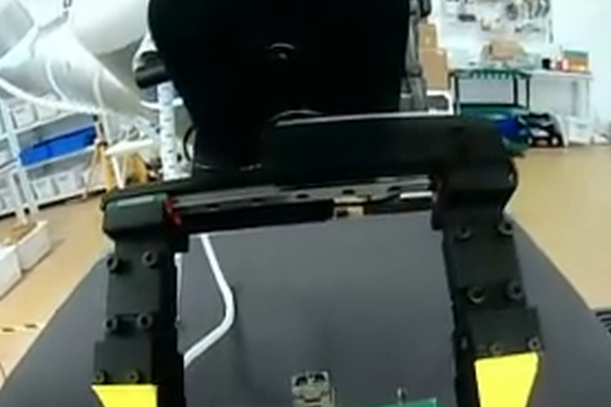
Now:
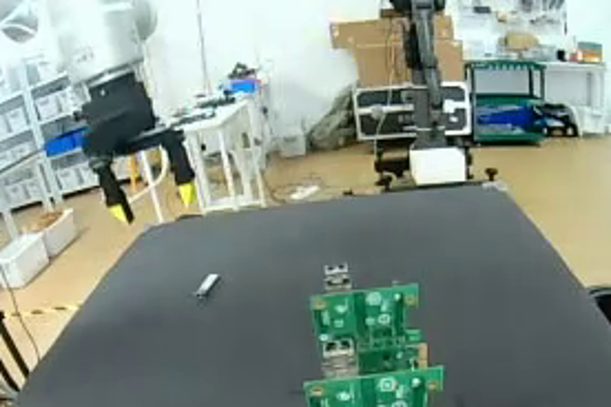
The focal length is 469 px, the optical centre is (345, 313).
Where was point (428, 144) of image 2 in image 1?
hidden
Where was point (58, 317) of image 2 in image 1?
[26, 336]
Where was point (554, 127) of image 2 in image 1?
[539, 136]
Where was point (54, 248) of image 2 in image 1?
[27, 262]
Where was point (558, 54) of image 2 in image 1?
[544, 62]
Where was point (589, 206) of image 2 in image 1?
[578, 219]
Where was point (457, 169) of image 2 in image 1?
hidden
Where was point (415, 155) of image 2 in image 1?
hidden
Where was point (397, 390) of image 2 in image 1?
moved
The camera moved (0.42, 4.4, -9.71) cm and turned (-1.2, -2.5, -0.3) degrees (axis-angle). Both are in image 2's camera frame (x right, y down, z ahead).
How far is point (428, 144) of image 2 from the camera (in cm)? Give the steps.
Match in image 1: hidden, so can't triangulate
Estimated depth ≈ 222.4 cm
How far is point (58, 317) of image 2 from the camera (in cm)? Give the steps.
Match in image 1: (26, 336)
Lens distortion: too large to triangulate
Estimated depth ≈ 219.3 cm
